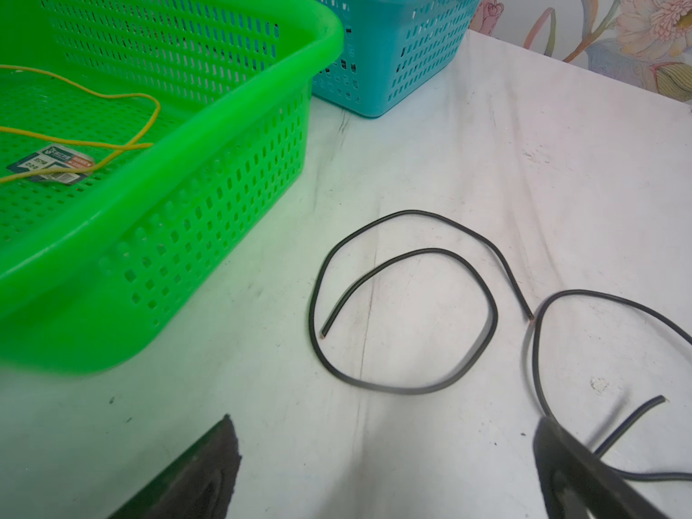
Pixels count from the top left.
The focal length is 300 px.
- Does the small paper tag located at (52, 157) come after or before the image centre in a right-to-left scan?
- after
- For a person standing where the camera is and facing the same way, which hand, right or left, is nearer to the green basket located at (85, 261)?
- left
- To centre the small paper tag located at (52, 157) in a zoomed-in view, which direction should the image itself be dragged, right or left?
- right
